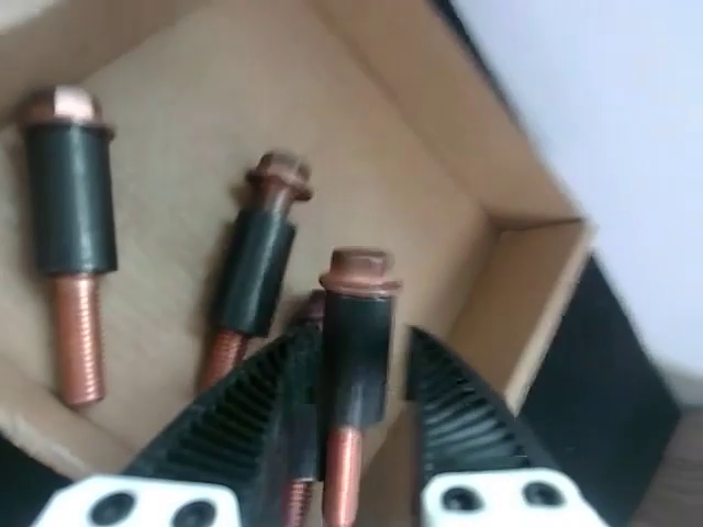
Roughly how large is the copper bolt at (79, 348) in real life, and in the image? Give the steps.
Real size ≈ 3.4 cm
Opposite edges: (74, 275), (83, 405)
Size in pixels = √((83 - 74)² + (405 - 275)²) = 130 px
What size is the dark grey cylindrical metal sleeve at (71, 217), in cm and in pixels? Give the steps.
Real size ≈ 3.8 cm
Opposite edges: (66, 123), (75, 273)
Size in pixels = √((75 - 66)² + (273 - 123)²) = 150 px
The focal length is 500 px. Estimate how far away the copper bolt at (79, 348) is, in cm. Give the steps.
Depth = focal length · real size / size in pixels = 500 · 3.4 / 130 = 13.1 cm
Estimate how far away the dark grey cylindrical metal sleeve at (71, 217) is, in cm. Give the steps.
Depth = focal length · real size / size in pixels = 500 · 3.8 / 150 = 12.7 cm
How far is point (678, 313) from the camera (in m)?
0.240
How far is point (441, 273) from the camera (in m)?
0.211
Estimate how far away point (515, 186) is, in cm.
20.4
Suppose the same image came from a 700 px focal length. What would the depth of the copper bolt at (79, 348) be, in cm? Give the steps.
Depth = focal length · real size / size in pixels = 700 · 3.4 / 130 = 18.3 cm
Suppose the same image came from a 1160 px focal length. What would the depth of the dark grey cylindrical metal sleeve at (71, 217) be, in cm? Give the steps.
Depth = focal length · real size / size in pixels = 1160 · 3.8 / 150 = 29.4 cm
